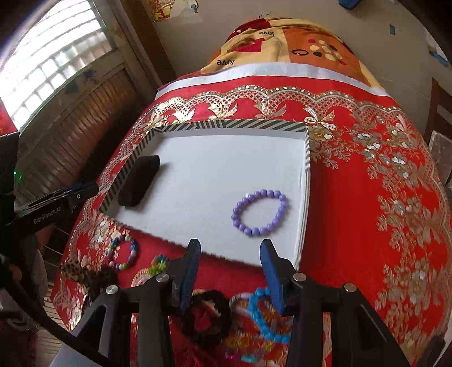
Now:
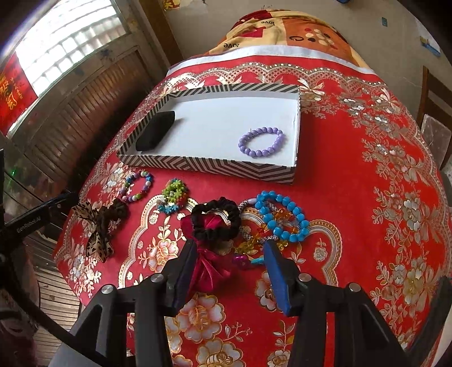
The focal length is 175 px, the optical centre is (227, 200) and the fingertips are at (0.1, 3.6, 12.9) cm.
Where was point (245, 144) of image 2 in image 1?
[240, 215]
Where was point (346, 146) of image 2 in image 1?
[360, 210]
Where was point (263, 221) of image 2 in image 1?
[256, 323]
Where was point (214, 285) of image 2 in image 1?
out of view
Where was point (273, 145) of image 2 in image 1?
[273, 220]
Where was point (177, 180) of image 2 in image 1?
[163, 258]
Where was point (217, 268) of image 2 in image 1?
[208, 365]
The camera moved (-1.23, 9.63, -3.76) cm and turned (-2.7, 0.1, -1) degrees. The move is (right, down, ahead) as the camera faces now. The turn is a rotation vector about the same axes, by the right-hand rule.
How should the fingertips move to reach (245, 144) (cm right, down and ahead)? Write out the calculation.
In image 1: (240, 215)
Lens distortion: small
Corrected for the turn = (240, 215) rotated by (2.7, -0.1, 1) degrees = (239, 207)
Shift in y = 207 - 144 = 63 px
Pixels from centre = 207 - 200 = 7 px
Depth = (focal length * move down - pixels from centre * move ahead) / shift = (175 * 9.63 - 7 * (-3.76)) / 63 = (1685.25 - (-26.32)) / 63 = 1711.57 / 63 = 27.2 cm
Right of the camera ≈ 3.0 cm
Down from the camera ≈ -9.1 cm
From the fingertips = (right, down, depth) - fingertips = (3.0, -9.1, 27.2) - (0.1, 3.6, 12.9) = (2.9, -12.7, 14.3) cm
Between the fingers? no
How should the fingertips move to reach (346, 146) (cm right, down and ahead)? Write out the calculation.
In image 1: (360, 210)
Lens distortion: too large to triangulate
Depth ≈ 22.5 cm
Right of the camera ≈ 19.3 cm
Down from the camera ≈ -8.7 cm
From the fingertips = (right, down, depth) - fingertips = (19.3, -8.7, 22.5) - (0.1, 3.6, 12.9) = (19.2, -12.3, 9.6) cm
Between the fingers? no
